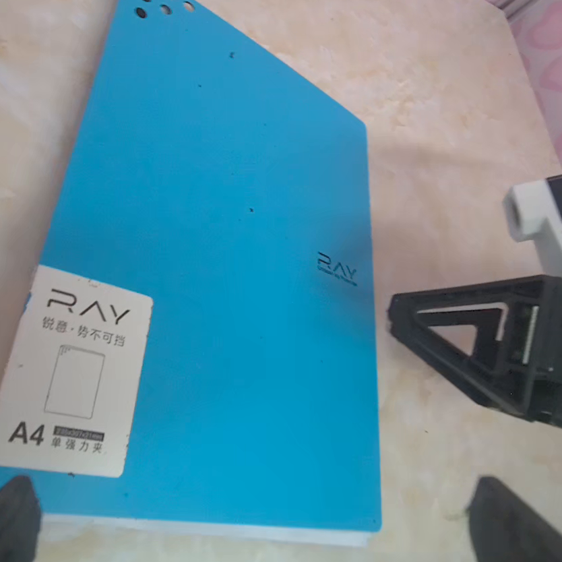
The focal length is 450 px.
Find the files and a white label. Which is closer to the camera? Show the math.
Files: at (214, 529), depth ≈ 23.2 cm
White label: at (71, 387), depth ≈ 20.0 cm
Depths: 20.0 < 23.2
Closer: white label
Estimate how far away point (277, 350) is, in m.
0.271
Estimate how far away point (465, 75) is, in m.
0.590
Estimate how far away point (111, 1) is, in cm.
31.0
